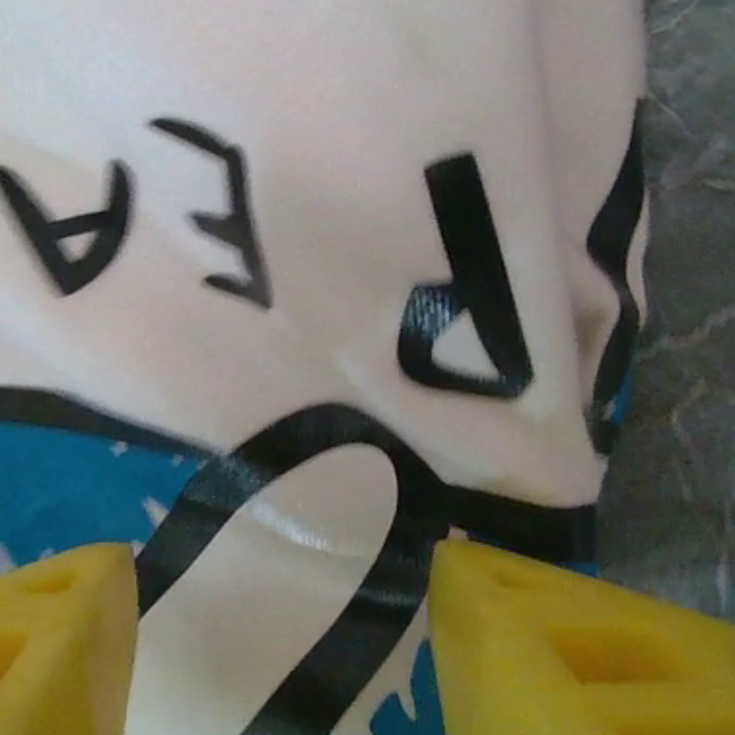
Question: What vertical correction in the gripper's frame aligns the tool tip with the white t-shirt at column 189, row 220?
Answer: Shift 1.4in up.

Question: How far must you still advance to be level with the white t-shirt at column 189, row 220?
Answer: Around 1.2in forward.

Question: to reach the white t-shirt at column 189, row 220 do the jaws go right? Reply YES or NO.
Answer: NO

